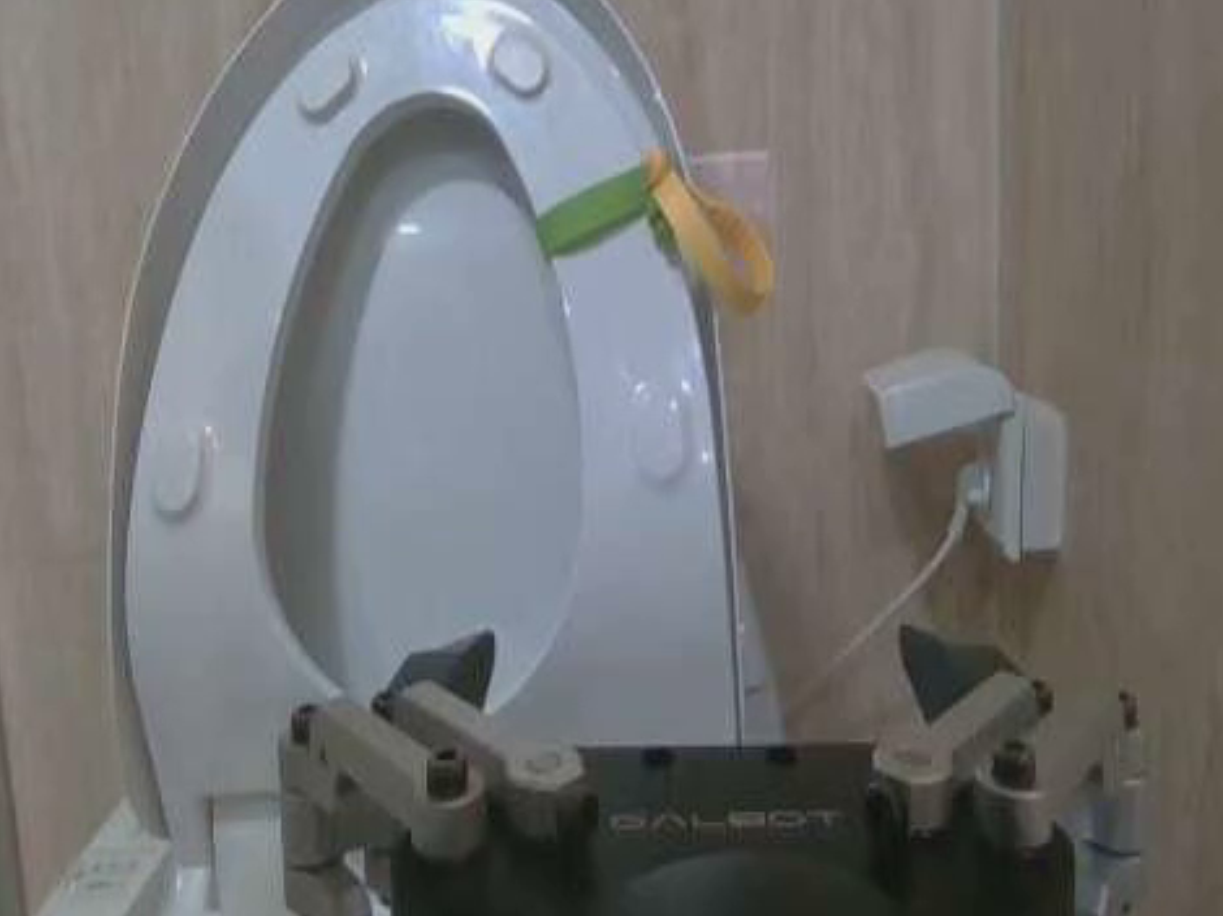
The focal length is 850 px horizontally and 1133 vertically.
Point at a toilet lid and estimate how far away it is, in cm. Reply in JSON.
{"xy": [409, 430], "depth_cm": 59.0}
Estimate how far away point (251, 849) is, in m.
0.541
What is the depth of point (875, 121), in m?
0.849
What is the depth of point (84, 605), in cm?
89.4
